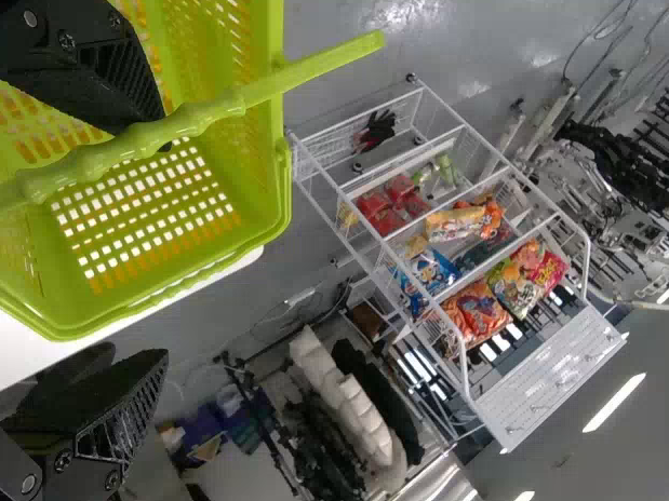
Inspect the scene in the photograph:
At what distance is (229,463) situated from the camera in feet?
14.137

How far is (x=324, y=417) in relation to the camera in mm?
3238

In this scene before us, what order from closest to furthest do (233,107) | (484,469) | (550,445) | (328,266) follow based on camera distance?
(233,107) → (328,266) → (550,445) → (484,469)

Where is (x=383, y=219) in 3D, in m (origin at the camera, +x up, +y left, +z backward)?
(0.124, -0.195, -1.706)

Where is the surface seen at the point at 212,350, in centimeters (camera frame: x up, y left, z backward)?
(-72.4, 88.3, -307.1)

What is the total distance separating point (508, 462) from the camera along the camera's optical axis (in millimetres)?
6281

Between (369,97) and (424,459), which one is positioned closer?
(369,97)

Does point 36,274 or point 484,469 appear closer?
point 36,274

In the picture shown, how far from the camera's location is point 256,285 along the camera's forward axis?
109.22 inches

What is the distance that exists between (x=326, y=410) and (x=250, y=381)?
0.722m

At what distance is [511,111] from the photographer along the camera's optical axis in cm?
306.7

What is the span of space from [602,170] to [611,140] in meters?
0.268

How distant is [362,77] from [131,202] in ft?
5.206

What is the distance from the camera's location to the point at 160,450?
334.5 centimetres

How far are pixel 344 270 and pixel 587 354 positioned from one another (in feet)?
6.809

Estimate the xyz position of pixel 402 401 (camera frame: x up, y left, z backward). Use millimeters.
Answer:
(-1157, -522, -3250)

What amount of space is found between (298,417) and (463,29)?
256.8 cm

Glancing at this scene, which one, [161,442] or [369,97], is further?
[161,442]

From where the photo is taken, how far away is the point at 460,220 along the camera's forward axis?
1.640 metres

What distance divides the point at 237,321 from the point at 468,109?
2.083 m

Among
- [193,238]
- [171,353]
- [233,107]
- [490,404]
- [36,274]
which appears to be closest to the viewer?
[233,107]

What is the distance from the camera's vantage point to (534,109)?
3291 millimetres

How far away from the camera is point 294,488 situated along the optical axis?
3128 millimetres
